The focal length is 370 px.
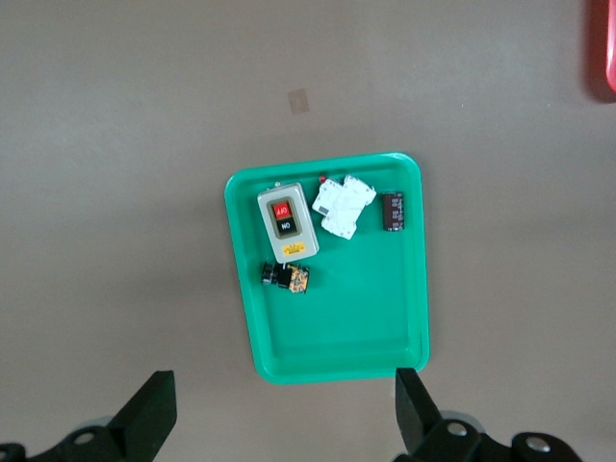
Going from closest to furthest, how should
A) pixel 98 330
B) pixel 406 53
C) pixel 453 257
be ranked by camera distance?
1. pixel 406 53
2. pixel 453 257
3. pixel 98 330

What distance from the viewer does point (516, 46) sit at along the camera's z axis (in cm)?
46.5

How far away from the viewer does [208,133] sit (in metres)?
0.51

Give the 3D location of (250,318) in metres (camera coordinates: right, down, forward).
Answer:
(-0.088, 0.122, 0.547)

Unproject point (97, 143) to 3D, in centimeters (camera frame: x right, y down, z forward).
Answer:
(-30.3, -13.0, 52.5)

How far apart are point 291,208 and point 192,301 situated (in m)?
0.23

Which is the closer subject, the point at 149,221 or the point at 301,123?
the point at 301,123

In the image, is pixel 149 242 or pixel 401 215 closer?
pixel 401 215

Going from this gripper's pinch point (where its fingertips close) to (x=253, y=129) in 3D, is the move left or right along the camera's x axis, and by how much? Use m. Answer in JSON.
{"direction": "left", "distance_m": 0.068}

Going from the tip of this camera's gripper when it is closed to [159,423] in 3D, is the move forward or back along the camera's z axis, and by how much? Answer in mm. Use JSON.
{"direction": "back", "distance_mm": 30}

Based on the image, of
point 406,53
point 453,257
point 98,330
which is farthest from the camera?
point 98,330

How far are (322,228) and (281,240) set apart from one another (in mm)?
73

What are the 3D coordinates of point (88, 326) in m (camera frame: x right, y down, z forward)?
(-0.363, 0.149, 0.602)

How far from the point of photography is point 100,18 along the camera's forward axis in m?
0.48

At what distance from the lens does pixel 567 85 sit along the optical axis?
0.47m

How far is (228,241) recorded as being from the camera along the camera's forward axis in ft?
1.81

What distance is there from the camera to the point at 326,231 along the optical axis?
537mm

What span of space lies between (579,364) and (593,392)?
0.186ft

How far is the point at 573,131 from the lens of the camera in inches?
19.20

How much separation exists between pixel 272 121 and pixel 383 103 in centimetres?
14.9

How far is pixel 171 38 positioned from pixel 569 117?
1.741ft

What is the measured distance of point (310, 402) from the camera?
616 millimetres

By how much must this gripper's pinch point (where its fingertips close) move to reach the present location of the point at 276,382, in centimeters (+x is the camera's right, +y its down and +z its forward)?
(-4.3, 16.6, 41.1)

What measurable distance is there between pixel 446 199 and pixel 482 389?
0.32 meters

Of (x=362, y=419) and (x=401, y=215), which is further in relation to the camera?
(x=362, y=419)

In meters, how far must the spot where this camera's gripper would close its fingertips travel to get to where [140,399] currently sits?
0.06

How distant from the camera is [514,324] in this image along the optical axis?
56.2 cm
